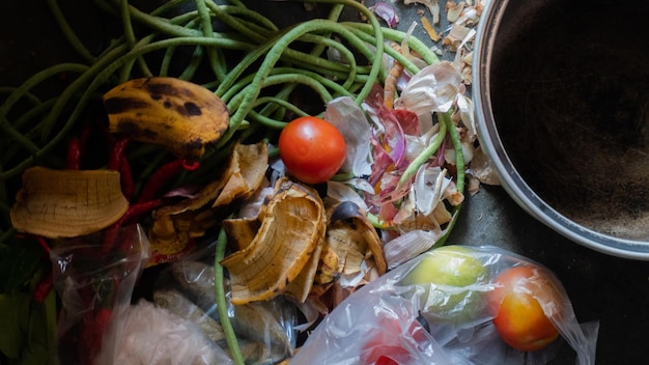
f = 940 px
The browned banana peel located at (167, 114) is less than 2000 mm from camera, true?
yes

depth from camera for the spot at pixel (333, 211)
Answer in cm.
around 75.1 cm

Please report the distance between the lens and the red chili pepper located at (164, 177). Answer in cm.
around 72.8 cm

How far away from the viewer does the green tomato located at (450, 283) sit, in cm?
around 73.0 cm

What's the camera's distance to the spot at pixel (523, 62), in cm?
around 75.5 cm

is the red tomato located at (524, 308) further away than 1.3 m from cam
no

